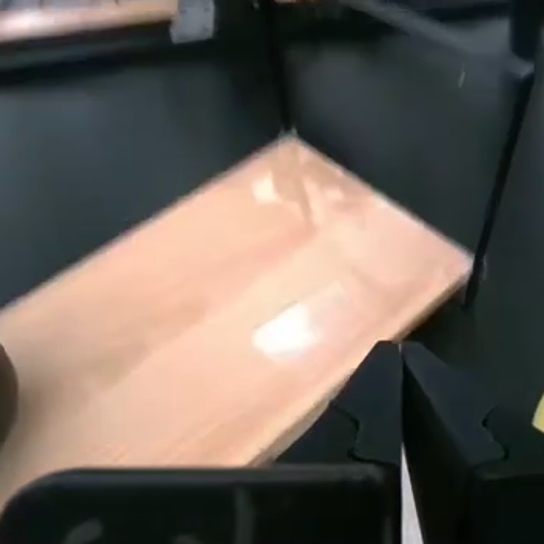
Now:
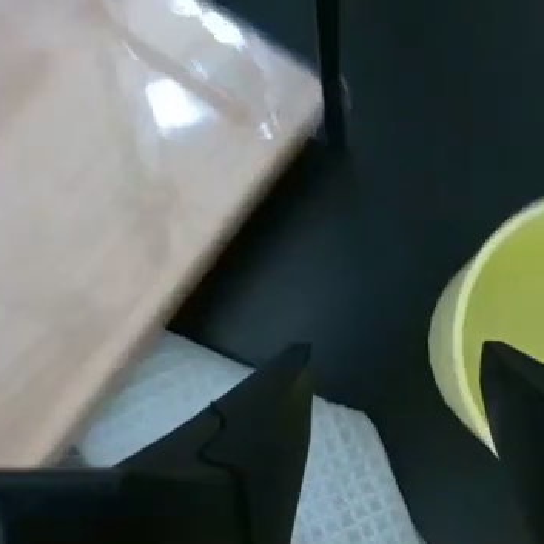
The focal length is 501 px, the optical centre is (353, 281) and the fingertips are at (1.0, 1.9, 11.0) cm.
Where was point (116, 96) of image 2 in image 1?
[333, 263]
